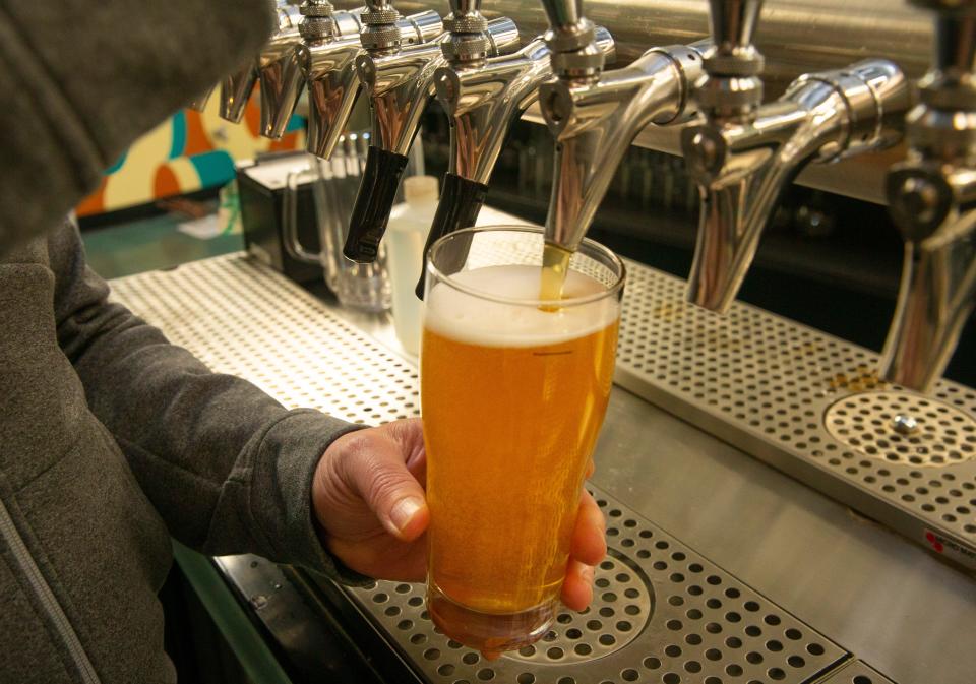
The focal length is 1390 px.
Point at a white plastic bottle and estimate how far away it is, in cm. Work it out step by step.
Pixel: (410, 255)
Edge pixels: (404, 347), (416, 176)
Apparent size = sqrt((416 - 404)**2 + (347 - 176)**2) = 171 px
Real size ~ 13.0 cm
Depth = focal length * real size / apparent size = 1390 * 13.0 / 171 = 105.7 cm
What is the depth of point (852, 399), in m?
0.926
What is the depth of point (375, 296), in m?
1.150
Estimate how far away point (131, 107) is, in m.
0.486
